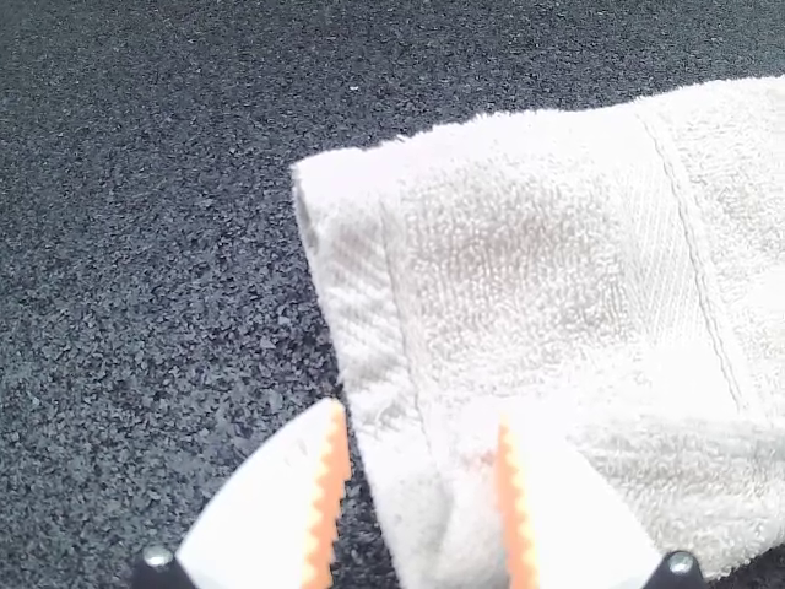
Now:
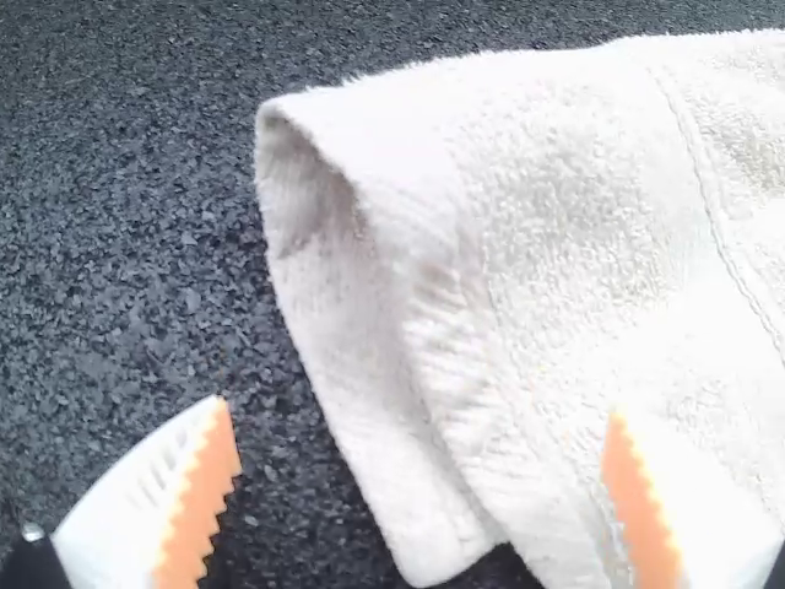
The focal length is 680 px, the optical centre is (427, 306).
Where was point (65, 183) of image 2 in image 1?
[144, 294]
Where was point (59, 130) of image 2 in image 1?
[132, 243]
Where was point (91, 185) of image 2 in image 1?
[169, 296]
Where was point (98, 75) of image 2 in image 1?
[165, 188]
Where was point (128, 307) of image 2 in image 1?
[213, 409]
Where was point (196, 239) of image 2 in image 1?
[274, 344]
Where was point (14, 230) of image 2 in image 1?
[97, 339]
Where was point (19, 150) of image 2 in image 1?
[94, 262]
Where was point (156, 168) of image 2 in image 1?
[230, 277]
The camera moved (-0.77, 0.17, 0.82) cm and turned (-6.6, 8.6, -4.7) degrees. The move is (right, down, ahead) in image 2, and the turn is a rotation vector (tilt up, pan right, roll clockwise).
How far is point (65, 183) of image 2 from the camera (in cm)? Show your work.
In image 1: (144, 294)
Lens distortion: too large to triangulate
Depth ≈ 13.2 cm
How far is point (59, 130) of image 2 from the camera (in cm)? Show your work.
In image 1: (132, 243)
Lens distortion: too large to triangulate
Depth ≈ 13.6 cm
